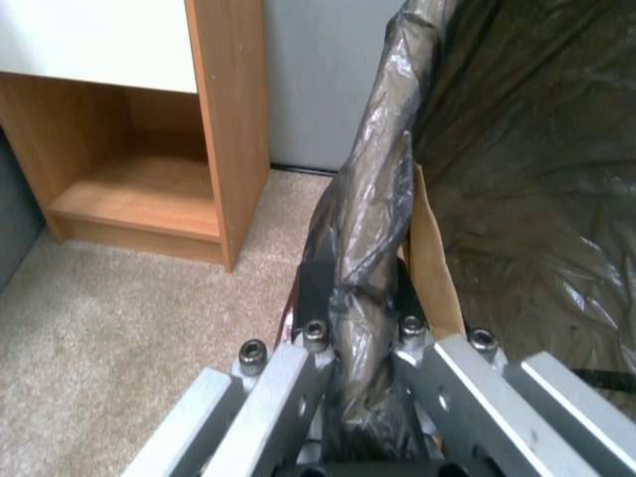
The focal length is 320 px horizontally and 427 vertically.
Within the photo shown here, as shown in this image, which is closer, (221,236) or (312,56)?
(221,236)

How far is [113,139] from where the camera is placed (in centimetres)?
79.4

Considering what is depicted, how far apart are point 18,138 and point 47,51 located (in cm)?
21.4

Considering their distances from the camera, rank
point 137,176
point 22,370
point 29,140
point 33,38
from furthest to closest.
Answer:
point 137,176 → point 29,140 → point 22,370 → point 33,38

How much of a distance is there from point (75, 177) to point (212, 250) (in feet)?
1.096

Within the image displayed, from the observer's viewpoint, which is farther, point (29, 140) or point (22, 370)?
point (29, 140)

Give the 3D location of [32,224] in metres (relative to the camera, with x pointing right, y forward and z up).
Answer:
(-0.562, 0.639, 0.026)

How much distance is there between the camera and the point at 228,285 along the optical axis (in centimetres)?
63.6

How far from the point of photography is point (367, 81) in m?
0.729

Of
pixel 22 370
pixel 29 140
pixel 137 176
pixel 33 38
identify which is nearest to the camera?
pixel 33 38

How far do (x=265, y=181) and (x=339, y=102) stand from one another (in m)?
0.235

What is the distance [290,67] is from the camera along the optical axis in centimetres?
73.9

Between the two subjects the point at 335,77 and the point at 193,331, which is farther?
the point at 335,77

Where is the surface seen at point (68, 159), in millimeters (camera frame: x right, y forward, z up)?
(-523, 680, 131)

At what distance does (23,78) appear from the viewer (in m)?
0.572

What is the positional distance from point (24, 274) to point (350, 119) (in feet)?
2.303

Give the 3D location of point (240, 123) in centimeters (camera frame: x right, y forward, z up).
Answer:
(-14.6, 62.0, 16.9)

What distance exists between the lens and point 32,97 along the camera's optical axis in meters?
0.590

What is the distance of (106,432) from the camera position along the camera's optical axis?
45.9 cm

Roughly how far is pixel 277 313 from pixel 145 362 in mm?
224

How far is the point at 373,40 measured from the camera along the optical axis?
0.683 meters

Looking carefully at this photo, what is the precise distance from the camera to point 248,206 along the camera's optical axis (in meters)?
0.717

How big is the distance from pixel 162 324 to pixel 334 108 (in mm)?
507
